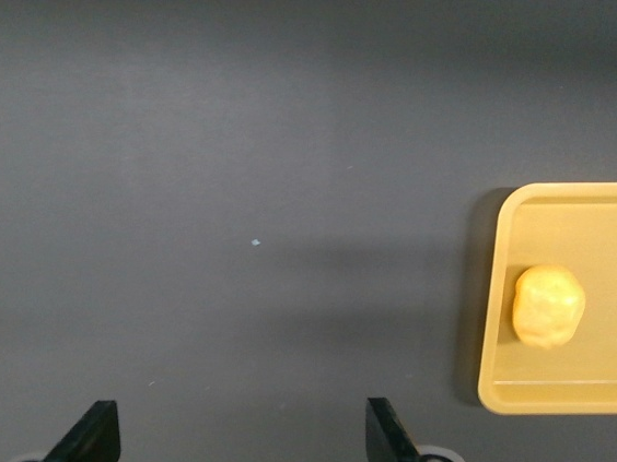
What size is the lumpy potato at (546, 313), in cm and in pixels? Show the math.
Real size ≈ 8.8 cm
Opposite edges: (542, 347), (554, 265)
Size in the image = √((554 − 542)² + (347 − 265)²) = 83 px
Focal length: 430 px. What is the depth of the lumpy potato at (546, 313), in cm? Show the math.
Depth = focal length × real size ÷ size in the image = 430 × 8.8 ÷ 83 = 45.6 cm
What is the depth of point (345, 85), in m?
0.430
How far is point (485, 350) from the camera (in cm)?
47.8
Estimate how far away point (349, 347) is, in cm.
50.0
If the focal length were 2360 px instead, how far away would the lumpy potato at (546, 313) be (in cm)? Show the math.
Depth = focal length × real size ÷ size in the image = 2360 × 8.8 ÷ 83 = 250.2 cm
